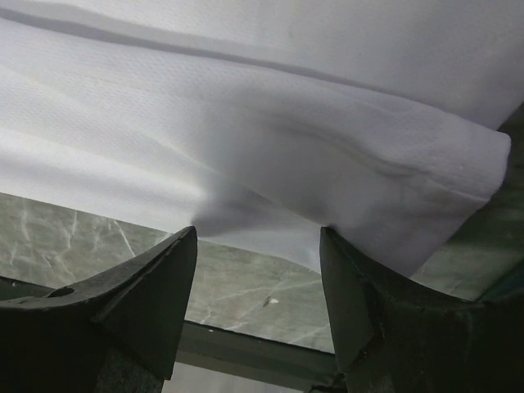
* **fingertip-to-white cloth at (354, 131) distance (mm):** 67
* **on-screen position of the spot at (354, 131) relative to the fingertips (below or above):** above
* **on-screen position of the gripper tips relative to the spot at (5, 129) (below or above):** below
